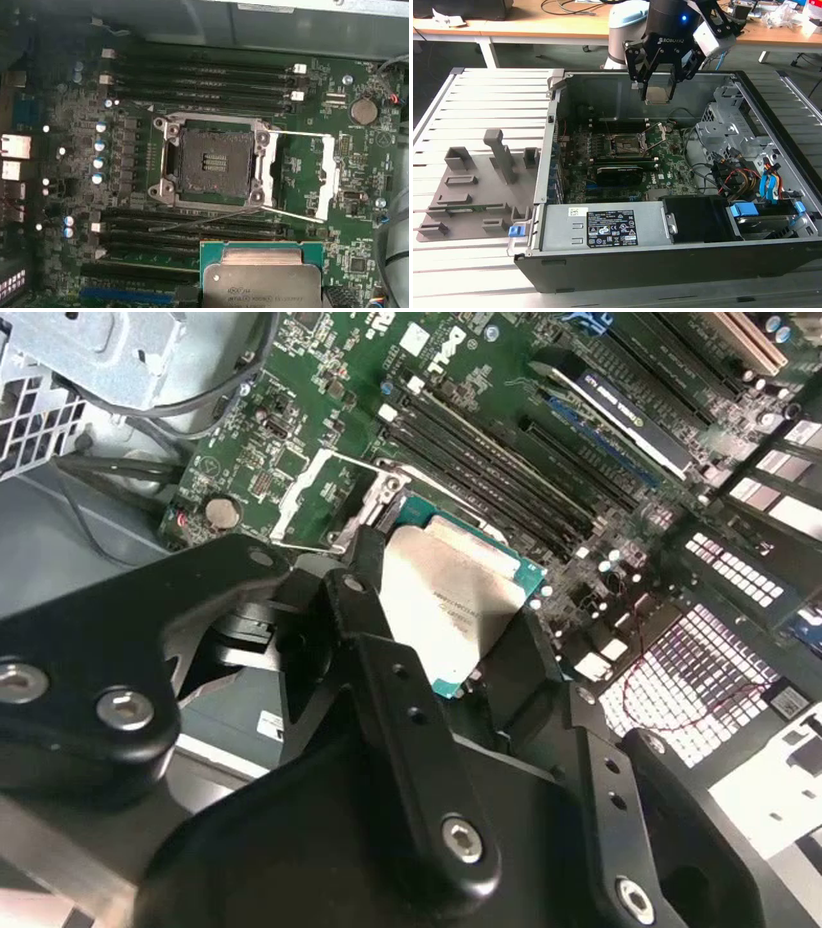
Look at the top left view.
- Work out how far the empty black socket seen at column 214, row 161 is from the camera's viewpoint. Give it in inches.
- 13.1 inches
- What's the depth of point column 254, row 10 in this frame in inches?
- 8.9 inches
- Give me the depth of point column 280, row 217. Give it in inches.
- 13.1 inches
- Estimate how far from the lens point column 202, row 198 is. Give it in inches.
- 13.3 inches
